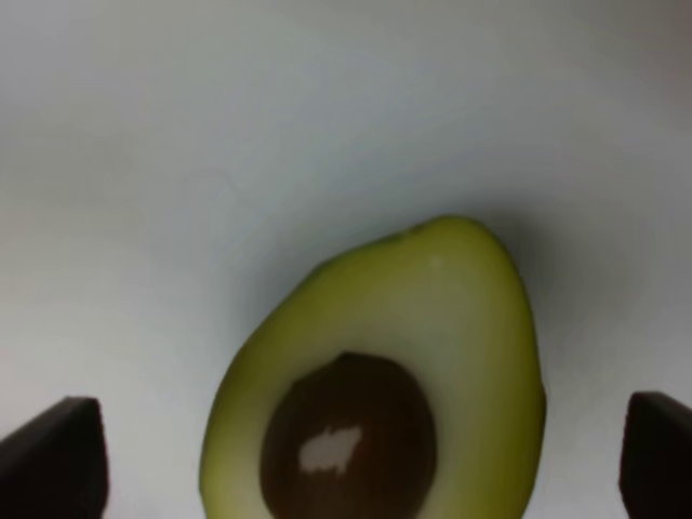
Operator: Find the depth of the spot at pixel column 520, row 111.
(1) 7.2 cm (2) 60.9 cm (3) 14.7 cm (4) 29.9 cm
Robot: (3)
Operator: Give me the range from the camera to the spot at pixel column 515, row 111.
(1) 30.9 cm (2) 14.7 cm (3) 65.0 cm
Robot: (2)
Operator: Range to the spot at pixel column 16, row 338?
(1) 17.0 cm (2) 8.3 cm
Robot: (1)
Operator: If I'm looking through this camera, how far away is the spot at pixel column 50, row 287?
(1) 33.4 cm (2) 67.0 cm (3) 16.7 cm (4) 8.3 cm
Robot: (3)
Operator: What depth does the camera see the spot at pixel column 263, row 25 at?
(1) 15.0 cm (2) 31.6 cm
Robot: (1)
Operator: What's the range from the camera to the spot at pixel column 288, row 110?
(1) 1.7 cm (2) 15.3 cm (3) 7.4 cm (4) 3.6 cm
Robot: (2)
